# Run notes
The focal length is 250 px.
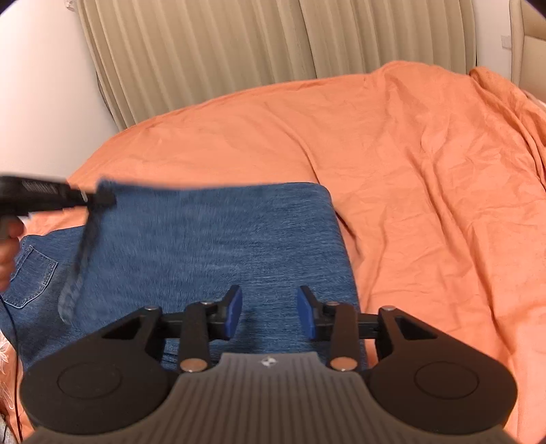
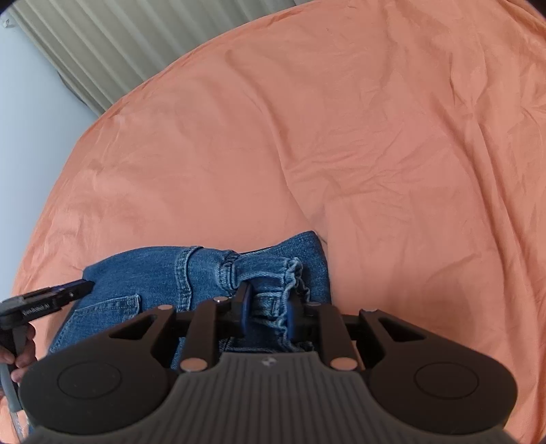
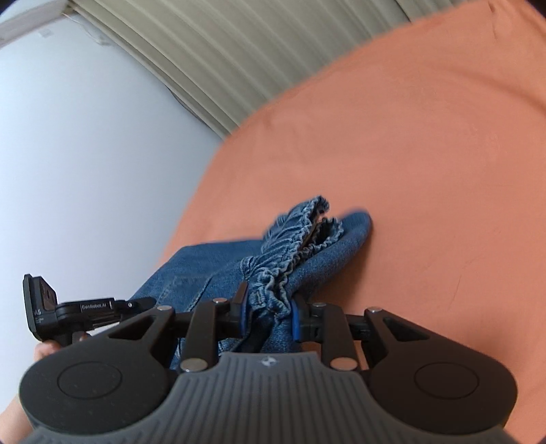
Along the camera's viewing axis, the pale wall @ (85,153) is 894mm out.
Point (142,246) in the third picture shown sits 1029mm from the camera.
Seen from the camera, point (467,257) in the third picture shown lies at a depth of 152mm.
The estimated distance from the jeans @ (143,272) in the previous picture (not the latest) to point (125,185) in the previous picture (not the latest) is 207mm.
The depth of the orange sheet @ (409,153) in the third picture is 262mm.
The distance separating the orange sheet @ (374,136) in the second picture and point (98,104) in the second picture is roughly 1691mm.
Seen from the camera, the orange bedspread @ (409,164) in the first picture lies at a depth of 328mm.
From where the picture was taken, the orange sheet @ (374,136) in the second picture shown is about 189mm away.
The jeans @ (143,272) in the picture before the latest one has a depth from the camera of 181mm.
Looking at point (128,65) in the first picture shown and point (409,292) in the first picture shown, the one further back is point (128,65) in the first picture shown.
